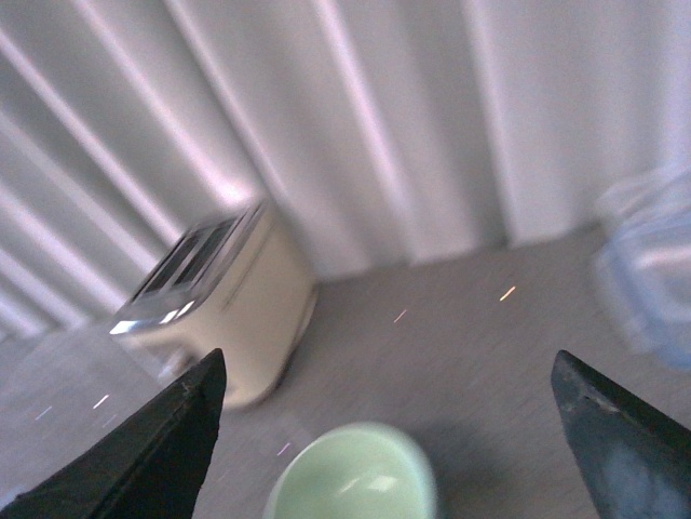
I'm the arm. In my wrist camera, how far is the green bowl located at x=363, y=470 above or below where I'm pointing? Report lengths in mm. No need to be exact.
300 down
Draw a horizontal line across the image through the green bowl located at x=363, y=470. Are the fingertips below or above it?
above
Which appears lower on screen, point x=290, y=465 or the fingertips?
point x=290, y=465
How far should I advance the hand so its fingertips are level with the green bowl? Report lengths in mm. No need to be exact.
176
